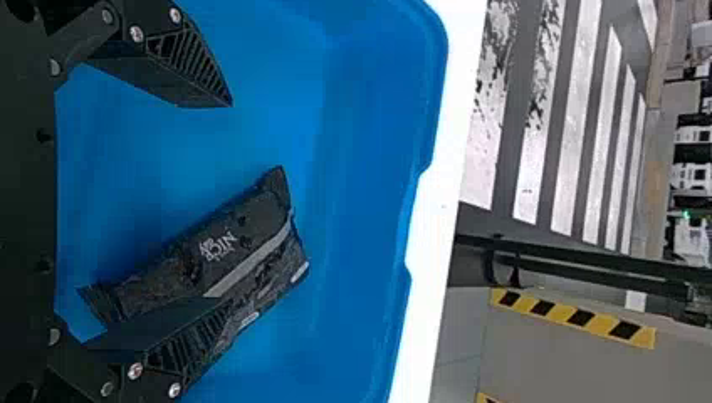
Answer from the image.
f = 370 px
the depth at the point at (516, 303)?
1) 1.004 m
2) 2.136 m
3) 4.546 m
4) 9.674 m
2)
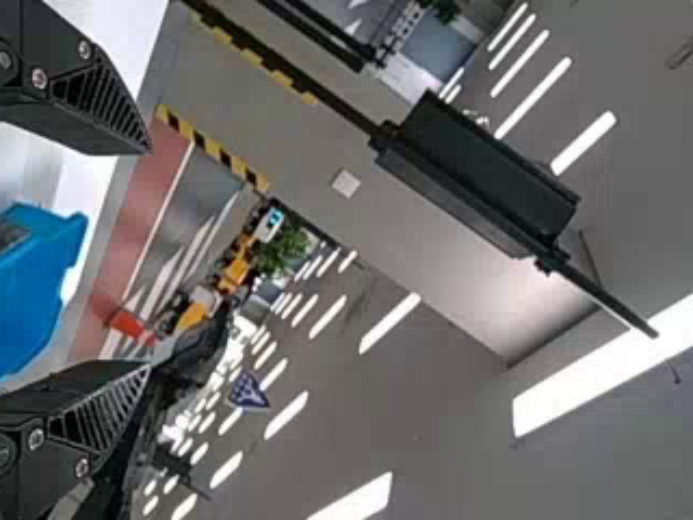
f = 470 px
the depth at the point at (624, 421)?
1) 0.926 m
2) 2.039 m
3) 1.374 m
2)
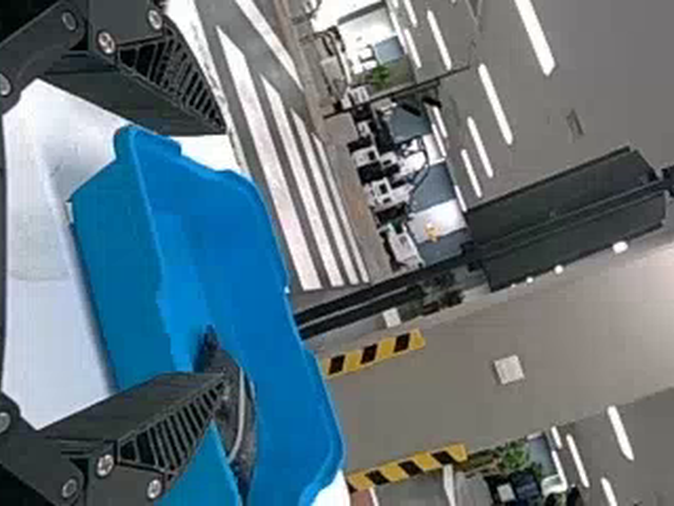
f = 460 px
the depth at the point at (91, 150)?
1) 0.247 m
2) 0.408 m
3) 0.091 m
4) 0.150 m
2)
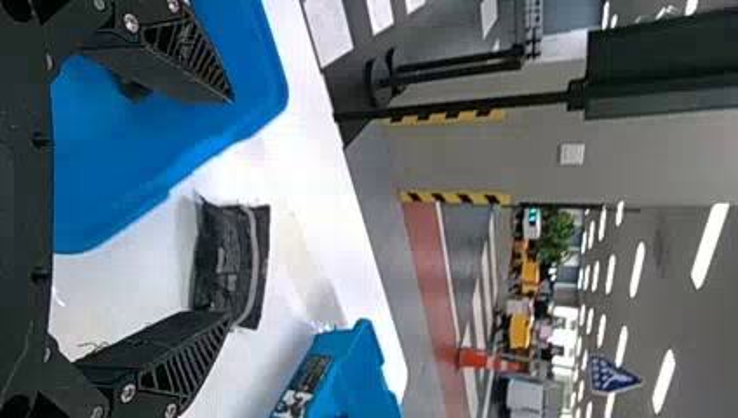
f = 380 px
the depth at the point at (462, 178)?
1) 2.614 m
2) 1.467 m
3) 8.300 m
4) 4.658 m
1)
